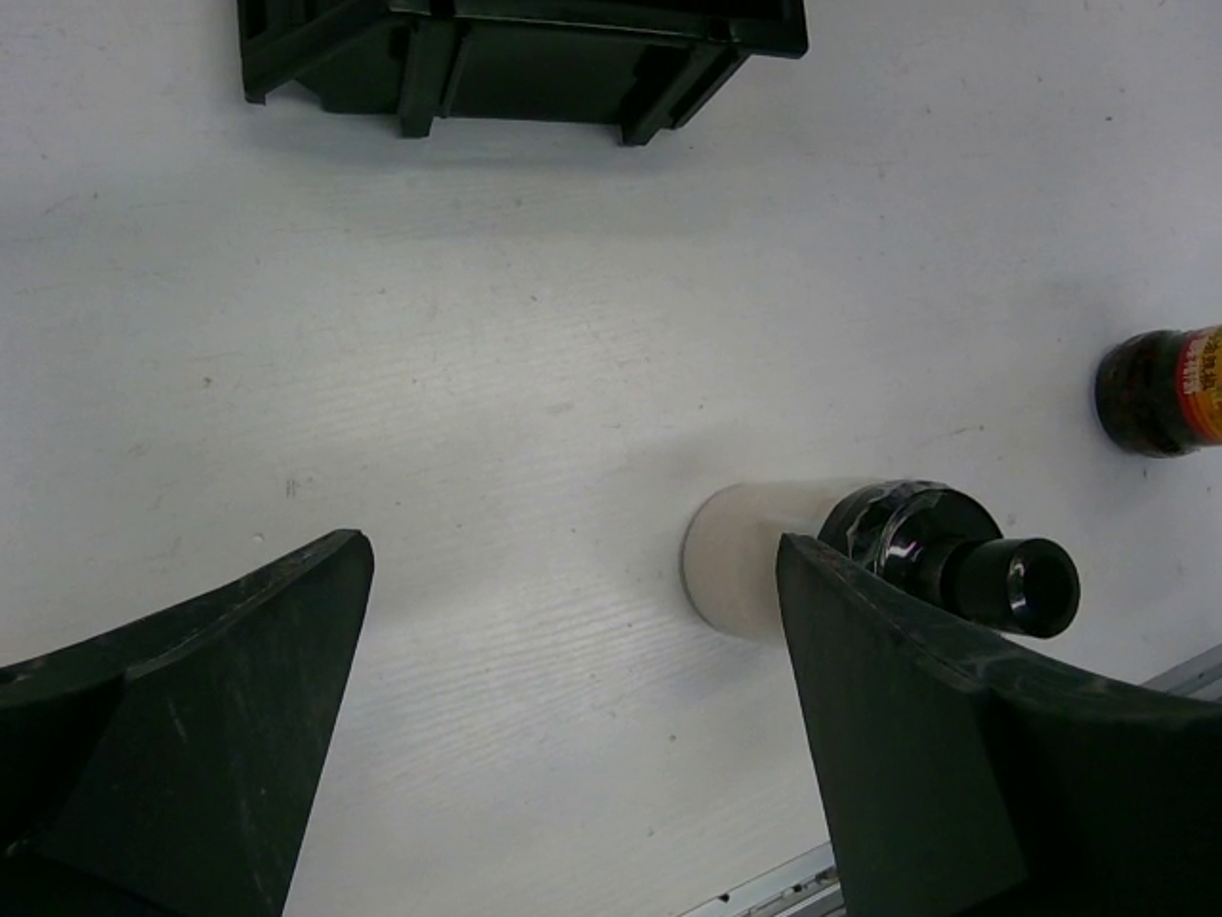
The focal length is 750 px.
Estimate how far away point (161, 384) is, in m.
0.25
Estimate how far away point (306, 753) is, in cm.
12.1
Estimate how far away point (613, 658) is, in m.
0.30
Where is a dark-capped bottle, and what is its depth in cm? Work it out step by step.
Pixel: (1156, 383)
Edge pixels: (1158, 331), (1158, 455)
Size in pixels = 455 - 331 = 124 px
True size ~ 6.2 cm
Depth = focal length * true size / size in pixels = 750 * 6.2 / 124 = 37.5 cm
